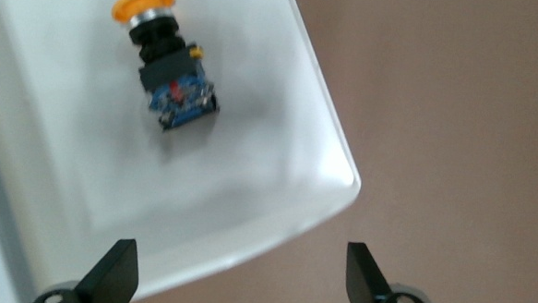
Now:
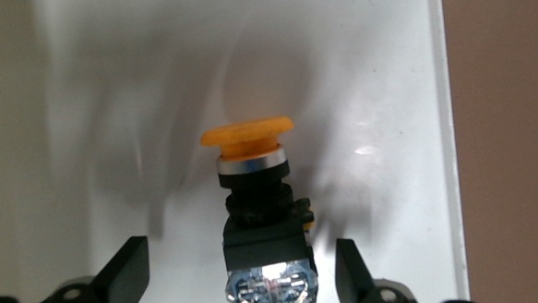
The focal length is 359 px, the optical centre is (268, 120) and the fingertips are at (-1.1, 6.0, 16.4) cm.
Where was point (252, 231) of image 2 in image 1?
[156, 61]
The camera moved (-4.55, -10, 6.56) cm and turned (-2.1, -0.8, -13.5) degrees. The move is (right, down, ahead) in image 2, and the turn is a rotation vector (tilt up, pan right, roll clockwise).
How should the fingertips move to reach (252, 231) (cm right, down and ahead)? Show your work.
Same point in image 1: (156, 61)
Lens distortion: small
With the camera's turn undone = (156, 61) rotated by (2.1, 0.8, 13.5) degrees = (179, 24)
Disparity in y = 24 − 231 = -207 px
Pixels from centre = 24 − 120 = -96 px
Depth = (focal length × move down − pixels from centre × move ahead) / disparity = (359 × (-10) − (-96) × 6.56) / (-207) = (-3590 − (-629.76)) / (-207) = -2960.24 / (-207) = 14.3 cm
Right of the camera = (x − centre x) × depth / focal length = (252 − 268) × 14.3 / 359 = -0.6 cm
Down from the camera = (y − centre y) × depth / focal length = (231 − 120) × 14.3 / 359 = 4.4 cm
From the fingertips = (right, down, depth) − fingertips = (-0.6, 4.4, 14.3) − (-1.1, 6.0, 16.4) = (0.5, -1.6, -2.1) cm
Between the fingers? maybe
